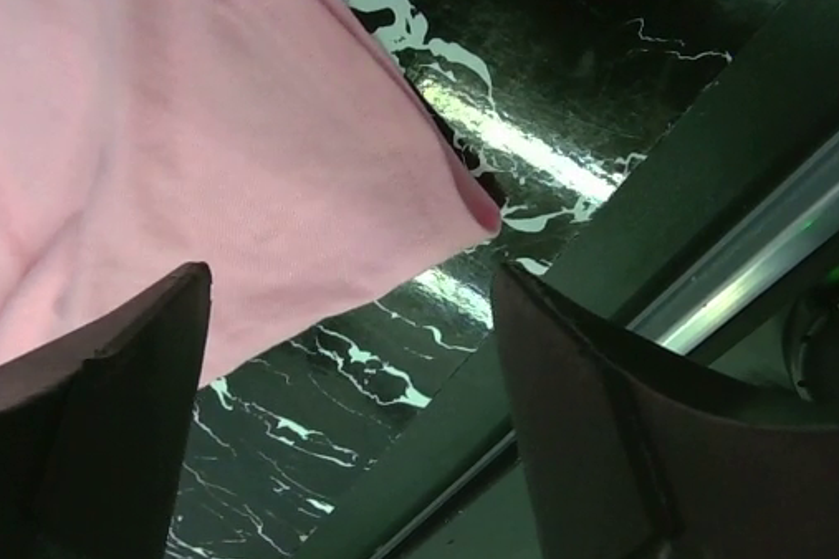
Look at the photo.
Given the gripper's current pointing direction, how far ahead of the fingertips is the pink cloth at (x=95, y=81)? Give it in centimeters.
9.9
Work out how far left or right the pink cloth at (x=95, y=81) is from the claw. Give it in centimeters.
9.1 to the left
